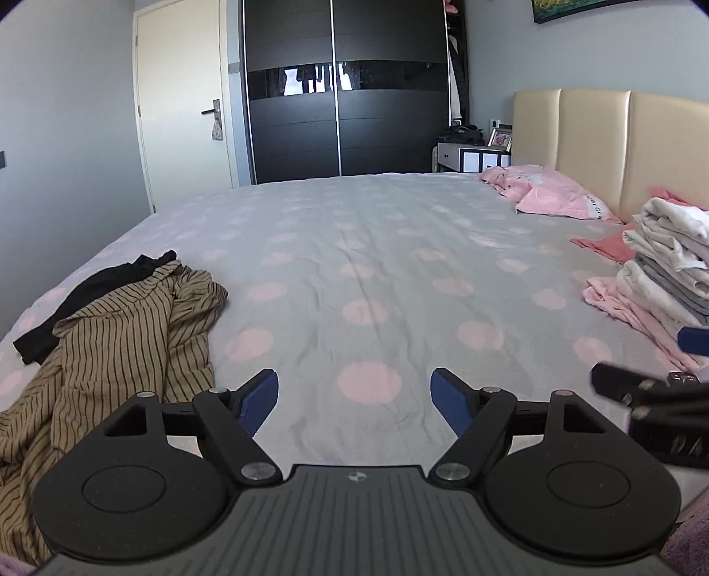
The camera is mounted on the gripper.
Tell me the distance from the camera to the spot at (269, 293).
[A] 22.6 inches [B] 12.3 inches [C] 41.7 inches [D] 6.7 inches
A
Say the depth of the spot at (625, 248).
[A] 50.1 inches [B] 25.9 inches
B
What distance separates the spot at (266, 61) from the camera?
[A] 198.9 inches [B] 80.1 inches [C] 126.2 inches
B
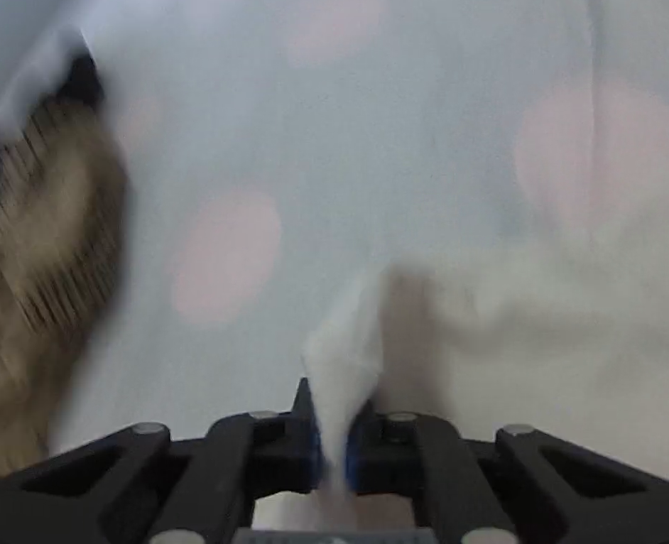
Tell me the distance from the camera to the spot at (342, 216).
[A] 4.4 inches [B] 19.1 inches [C] 39.6 inches [D] 9.2 inches
D
Say the depth of the spot at (244, 268).
[A] 10.0 inches [B] 17.8 inches
A
What distance separates the spot at (530, 59) from the camera?
[A] 4.1 inches [B] 8.3 inches
B
